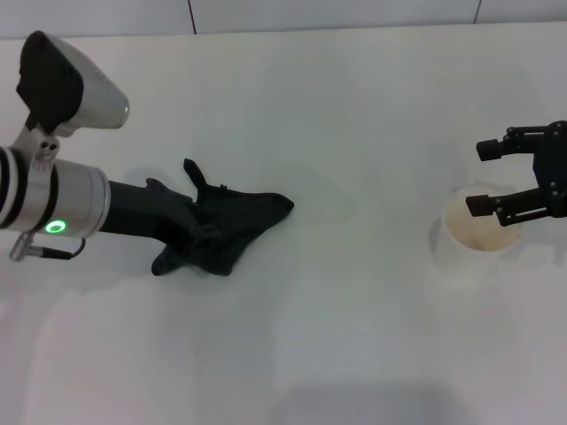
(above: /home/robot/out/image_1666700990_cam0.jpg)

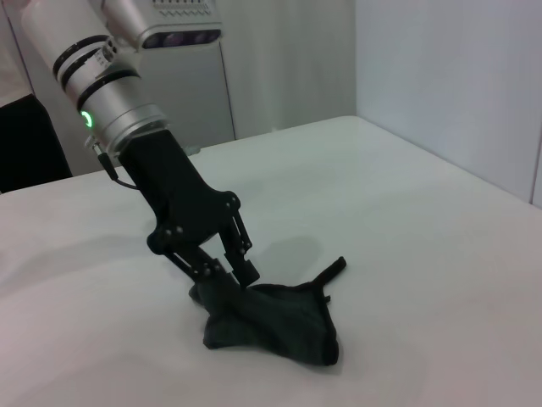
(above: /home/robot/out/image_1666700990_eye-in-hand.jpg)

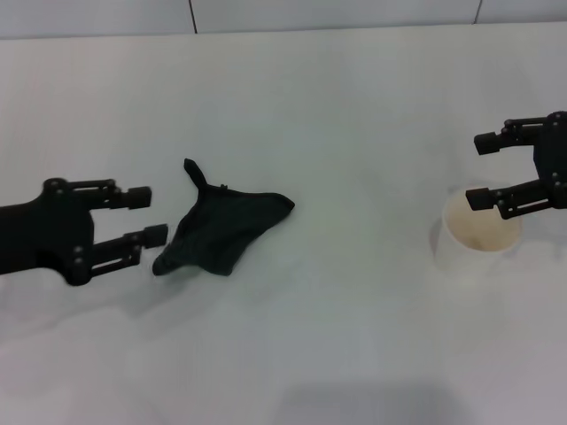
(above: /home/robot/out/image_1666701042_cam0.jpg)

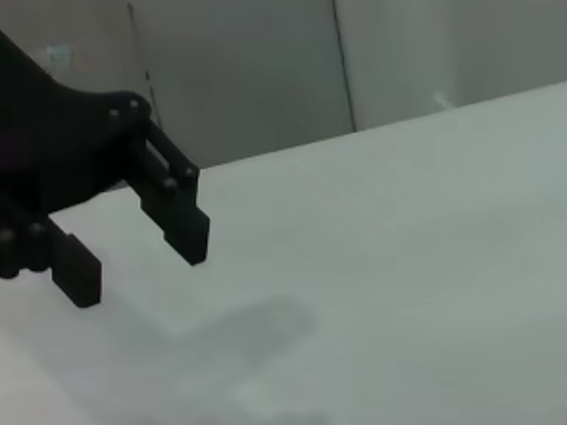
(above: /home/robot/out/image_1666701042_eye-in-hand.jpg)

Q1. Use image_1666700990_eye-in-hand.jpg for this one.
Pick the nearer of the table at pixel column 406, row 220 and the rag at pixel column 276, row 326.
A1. the rag

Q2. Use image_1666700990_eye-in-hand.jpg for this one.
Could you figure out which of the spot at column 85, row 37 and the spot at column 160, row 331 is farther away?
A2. the spot at column 160, row 331

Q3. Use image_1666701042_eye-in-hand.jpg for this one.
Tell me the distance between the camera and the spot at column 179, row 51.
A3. approx. 1.868 m

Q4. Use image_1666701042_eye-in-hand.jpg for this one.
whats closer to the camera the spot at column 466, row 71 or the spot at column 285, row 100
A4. the spot at column 466, row 71

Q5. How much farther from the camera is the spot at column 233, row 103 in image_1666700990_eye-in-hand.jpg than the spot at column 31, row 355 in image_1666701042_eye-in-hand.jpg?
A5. 1.245 m

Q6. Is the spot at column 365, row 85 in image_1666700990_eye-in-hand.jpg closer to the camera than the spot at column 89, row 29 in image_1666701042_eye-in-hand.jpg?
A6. yes

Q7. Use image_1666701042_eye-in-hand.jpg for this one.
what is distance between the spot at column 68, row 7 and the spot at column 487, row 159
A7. approx. 1.189 m

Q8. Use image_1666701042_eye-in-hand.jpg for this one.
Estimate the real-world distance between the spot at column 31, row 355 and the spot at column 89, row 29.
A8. approx. 1.276 m

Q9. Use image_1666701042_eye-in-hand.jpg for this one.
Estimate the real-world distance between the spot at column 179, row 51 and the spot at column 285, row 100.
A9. approx. 0.187 m

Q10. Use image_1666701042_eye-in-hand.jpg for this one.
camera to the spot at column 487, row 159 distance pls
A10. approx. 0.759 m

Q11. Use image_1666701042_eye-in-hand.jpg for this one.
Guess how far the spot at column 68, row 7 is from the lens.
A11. approx. 1.824 m

